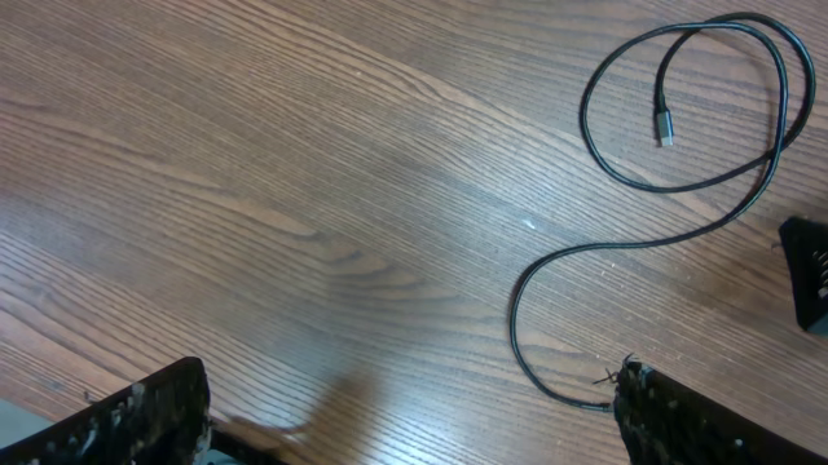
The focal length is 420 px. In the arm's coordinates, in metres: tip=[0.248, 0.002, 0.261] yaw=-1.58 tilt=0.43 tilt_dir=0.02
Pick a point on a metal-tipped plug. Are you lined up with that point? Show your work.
Metal-tipped plug: pixel (663, 118)
Where the gripper would land: (417, 265)
Gap right in the image: about 0.202 m
Gap up in the image: about 0.128 m
Image right, in the arm's axes = (cos(yaw), sin(yaw)) = (cos(-1.58), sin(-1.58)) = (-0.009, -1.000)
Image up, in the arm's axes = (-sin(yaw), cos(yaw)) = (1.000, -0.009)
Move = gap right * image right + gap up * image up = 0.202 * (-0.009, -1.000) + 0.128 * (1.000, -0.009) = (0.126, -0.203) m
Target = tip + move = (0.248, 0.002) + (0.126, -0.203) = (0.374, -0.201) m
Distance to move = sqrt(0.126^2 + (-0.203)^2) = 0.239 m
Lined up (within 0.02 m)? 0.239 >= 0.02, so no
